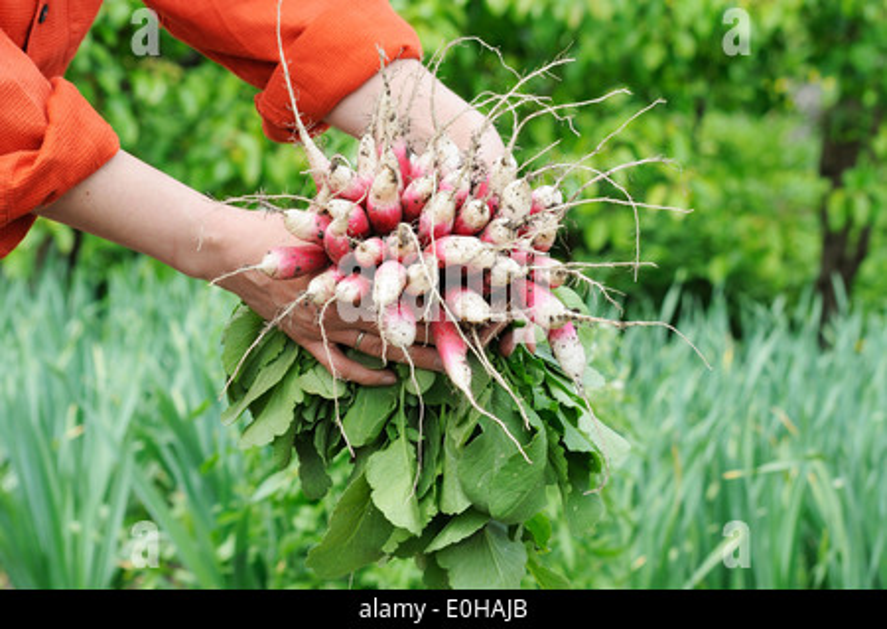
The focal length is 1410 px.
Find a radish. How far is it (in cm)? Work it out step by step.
Pixel: (385, 200)
Edges: (383, 233), (387, 164)
Span in the image = sqrt((387 - 383)^2 + (233 - 164)^2) = 69 px
True span ≈ 4.7 cm
Distance = focal length * true span / span in the image = 1410 * 4.7 / 69 = 96.0 cm
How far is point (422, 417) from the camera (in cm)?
102.4
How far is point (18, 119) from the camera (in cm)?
95.5
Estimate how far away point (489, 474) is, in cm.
98.4
